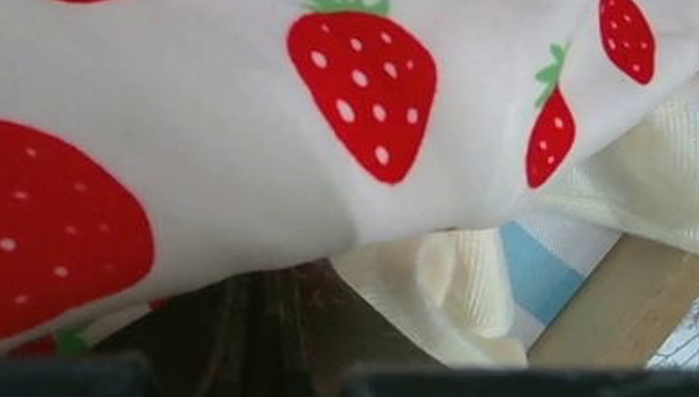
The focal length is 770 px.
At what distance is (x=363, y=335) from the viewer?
0.087m

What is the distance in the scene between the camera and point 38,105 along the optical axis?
0.298ft

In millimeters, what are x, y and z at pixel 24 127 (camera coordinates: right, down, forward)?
(-40, -9, 90)

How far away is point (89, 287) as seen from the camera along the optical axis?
8.8 cm

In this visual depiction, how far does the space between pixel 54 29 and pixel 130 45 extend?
0.034 feet

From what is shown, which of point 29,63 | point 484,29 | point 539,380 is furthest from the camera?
point 484,29

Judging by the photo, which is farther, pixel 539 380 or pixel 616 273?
pixel 616 273

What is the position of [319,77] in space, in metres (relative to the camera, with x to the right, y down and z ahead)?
(-0.004, -0.016, 0.102)

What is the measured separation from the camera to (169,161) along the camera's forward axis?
0.094 m

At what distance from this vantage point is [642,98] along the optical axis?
0.463ft

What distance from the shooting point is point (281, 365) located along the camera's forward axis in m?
0.079

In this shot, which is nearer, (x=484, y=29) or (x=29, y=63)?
(x=29, y=63)

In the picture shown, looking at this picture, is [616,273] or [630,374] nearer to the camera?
[630,374]

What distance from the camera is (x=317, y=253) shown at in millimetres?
107

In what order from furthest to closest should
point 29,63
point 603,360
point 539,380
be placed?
point 603,360 → point 29,63 → point 539,380

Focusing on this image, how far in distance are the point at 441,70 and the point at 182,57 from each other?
3.8 centimetres

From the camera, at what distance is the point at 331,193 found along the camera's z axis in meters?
0.102

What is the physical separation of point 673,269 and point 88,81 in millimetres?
183

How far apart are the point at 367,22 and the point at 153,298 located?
0.161 feet

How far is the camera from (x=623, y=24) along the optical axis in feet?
0.469

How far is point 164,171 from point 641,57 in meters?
0.094

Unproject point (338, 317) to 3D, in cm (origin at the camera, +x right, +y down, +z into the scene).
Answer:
(-0.2, 1.4, 9.2)

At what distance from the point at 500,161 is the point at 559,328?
0.137m
